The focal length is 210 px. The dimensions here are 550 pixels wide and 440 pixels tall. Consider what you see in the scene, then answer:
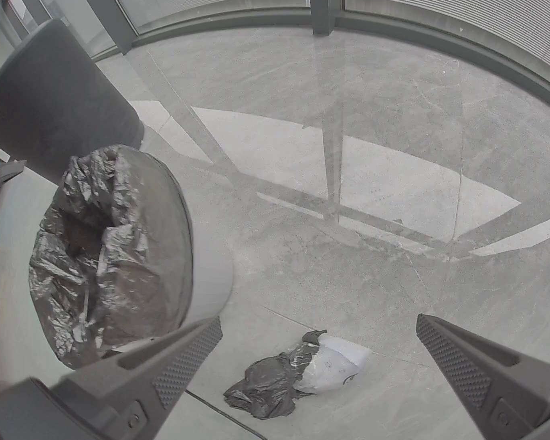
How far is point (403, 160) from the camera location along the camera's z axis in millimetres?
348

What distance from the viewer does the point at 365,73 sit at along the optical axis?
17.68 inches

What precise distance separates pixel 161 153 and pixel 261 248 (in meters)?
0.403

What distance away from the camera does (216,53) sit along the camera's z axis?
67.6 centimetres

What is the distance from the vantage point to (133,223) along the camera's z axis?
0.151 m

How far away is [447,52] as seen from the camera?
1.364ft

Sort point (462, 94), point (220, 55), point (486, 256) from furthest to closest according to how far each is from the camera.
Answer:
point (220, 55), point (462, 94), point (486, 256)

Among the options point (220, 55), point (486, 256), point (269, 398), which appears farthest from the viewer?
point (220, 55)

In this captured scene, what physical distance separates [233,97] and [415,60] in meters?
0.564

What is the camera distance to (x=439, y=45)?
417 millimetres

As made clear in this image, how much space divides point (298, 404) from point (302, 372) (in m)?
0.109

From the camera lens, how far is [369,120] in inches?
15.59

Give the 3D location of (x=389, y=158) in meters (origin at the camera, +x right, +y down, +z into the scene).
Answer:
(0.221, -0.122, 0.357)

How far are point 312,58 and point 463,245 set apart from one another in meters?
0.637

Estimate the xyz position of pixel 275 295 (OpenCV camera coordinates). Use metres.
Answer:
(-0.001, 0.126, 0.339)

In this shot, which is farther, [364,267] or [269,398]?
[364,267]

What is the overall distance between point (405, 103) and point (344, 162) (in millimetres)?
238

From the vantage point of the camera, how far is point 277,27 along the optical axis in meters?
0.662

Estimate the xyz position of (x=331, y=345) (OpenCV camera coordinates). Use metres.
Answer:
(0.070, 0.168, 0.243)

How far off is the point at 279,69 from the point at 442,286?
67.6 cm

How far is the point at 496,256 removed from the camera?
0.788 feet

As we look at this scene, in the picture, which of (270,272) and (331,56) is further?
(331,56)

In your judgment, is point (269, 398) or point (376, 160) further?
point (376, 160)
